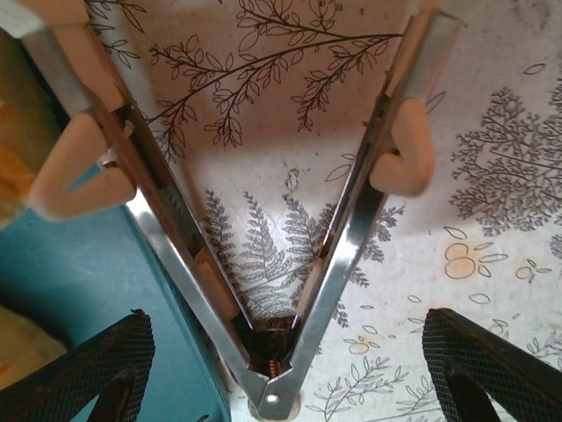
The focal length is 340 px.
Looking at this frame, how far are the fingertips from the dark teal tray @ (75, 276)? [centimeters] 8.0 cm
